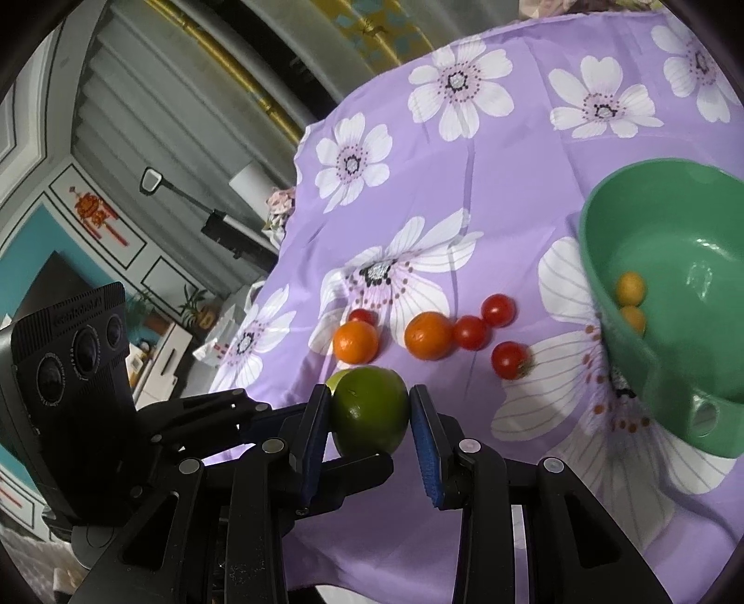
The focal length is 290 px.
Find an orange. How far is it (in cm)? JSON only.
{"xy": [427, 336], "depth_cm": 22.7}
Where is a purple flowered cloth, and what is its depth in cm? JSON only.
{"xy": [445, 185], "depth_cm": 41.9}
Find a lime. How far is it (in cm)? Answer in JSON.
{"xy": [370, 407], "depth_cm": 10.6}
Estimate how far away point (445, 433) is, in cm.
8.6
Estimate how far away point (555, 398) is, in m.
0.150
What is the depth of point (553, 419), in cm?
14.5
